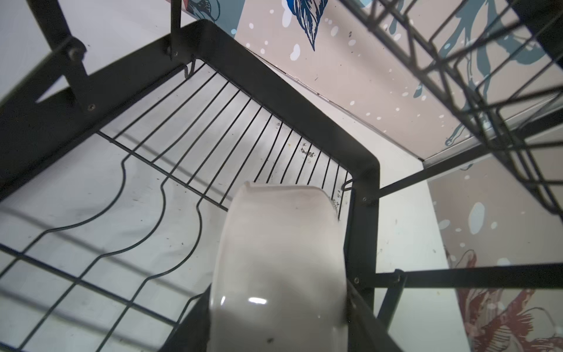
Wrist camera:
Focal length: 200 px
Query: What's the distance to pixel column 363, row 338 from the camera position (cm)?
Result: About 6.4 cm
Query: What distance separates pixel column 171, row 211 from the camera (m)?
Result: About 0.187 m
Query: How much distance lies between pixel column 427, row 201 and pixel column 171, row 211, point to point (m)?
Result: About 0.493 m
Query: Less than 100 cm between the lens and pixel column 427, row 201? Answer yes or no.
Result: Yes
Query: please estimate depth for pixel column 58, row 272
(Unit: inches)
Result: About 4.9 in
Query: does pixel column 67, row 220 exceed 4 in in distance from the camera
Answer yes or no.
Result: Yes
